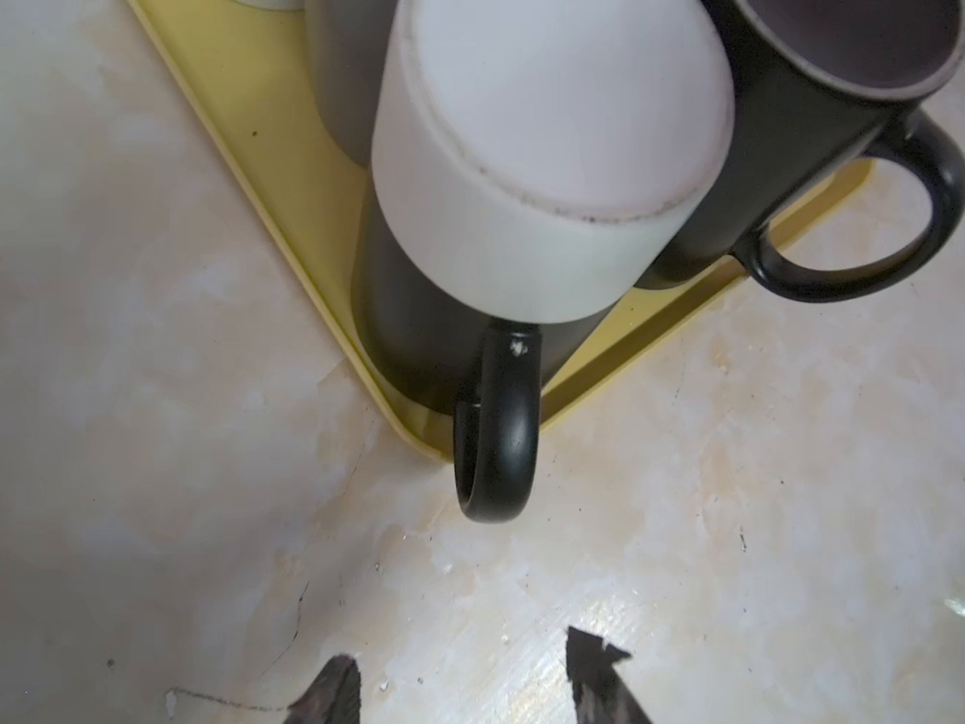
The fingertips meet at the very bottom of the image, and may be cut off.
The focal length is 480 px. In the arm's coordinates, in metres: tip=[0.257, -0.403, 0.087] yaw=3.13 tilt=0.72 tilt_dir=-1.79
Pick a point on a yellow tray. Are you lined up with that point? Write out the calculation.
Yellow tray: at (230, 49)
Where the gripper would land if lowered vertically: (416, 621)
Gap right in the image ≈ -0.077 m
Gap up in the image ≈ 0.198 m
Image right, in the arm's axes = (cos(yaw), sin(yaw)) = (cos(3.13), sin(3.13)) = (-1.000, 0.012)
Image up, in the arm's axes = (-sin(yaw), cos(yaw)) = (-0.012, -1.000)
Move = gap right · image right + gap up · image up = -0.077 · (-1.000, 0.012) + 0.198 · (-0.012, -1.000) = (0.075, -0.199) m
Target = tip + move = (0.257, -0.403) + (0.075, -0.199) = (0.332, -0.602) m
Distance to move = √(0.075² + (-0.199)²) = 0.213 m
Lined up (within 0.02 m)? 0.213 ≥ 0.02, so no
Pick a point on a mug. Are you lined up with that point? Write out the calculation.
Mug: at (835, 64)
Where the gripper would land if lowered vertically: (416, 621)
Gap right in the image ≈ 0.085 m
Gap up in the image ≈ 0.127 m
Image right, in the arm's axes = (cos(yaw), sin(yaw)) = (cos(3.13), sin(3.13)) = (-1.000, 0.012)
Image up, in the arm's axes = (-sin(yaw), cos(yaw)) = (-0.012, -1.000)
Move = gap right · image right + gap up · image up = 0.085 · (-1.000, 0.012) + 0.127 · (-0.012, -1.000) = (-0.087, -0.126) m
Target = tip + move = (0.257, -0.403) + (-0.087, -0.126) = (0.170, -0.529) m
Distance to move = √((-0.087)² + (-0.126)²) = 0.153 m
Lined up (within 0.02 m)? 0.153 ≥ 0.02, so no
